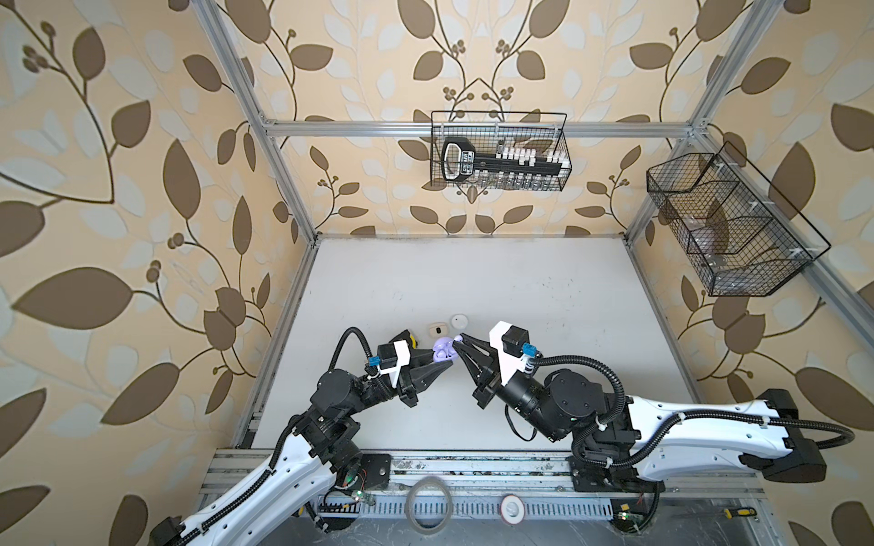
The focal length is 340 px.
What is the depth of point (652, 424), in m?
0.453
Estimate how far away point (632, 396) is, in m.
0.480
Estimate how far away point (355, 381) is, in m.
0.543
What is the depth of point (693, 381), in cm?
93.4
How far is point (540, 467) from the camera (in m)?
0.762
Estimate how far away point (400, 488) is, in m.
0.729
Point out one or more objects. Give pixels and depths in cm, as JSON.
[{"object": "grey tape roll", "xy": [410, 497], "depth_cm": 68.6}, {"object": "yellow handled screwdriver", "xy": [729, 513], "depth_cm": 69.5}, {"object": "aluminium base rail", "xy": [437, 486], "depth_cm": 69.7}]
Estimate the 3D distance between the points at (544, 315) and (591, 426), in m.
0.600
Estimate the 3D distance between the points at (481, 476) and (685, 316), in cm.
73.0
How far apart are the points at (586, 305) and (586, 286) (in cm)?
7.4
